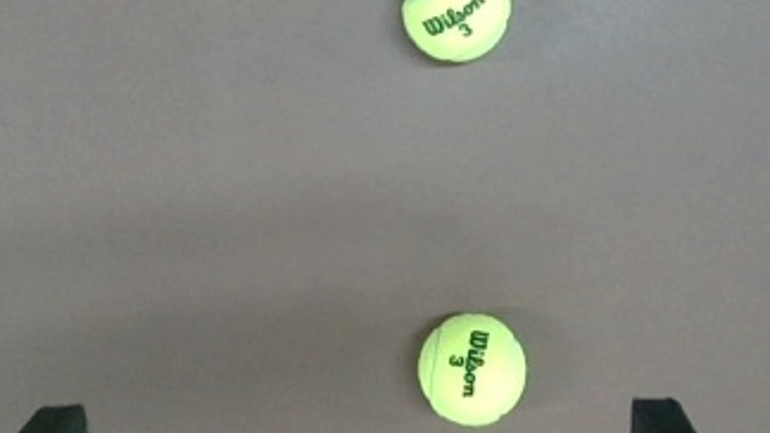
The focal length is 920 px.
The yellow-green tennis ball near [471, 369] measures 0.066 metres across.
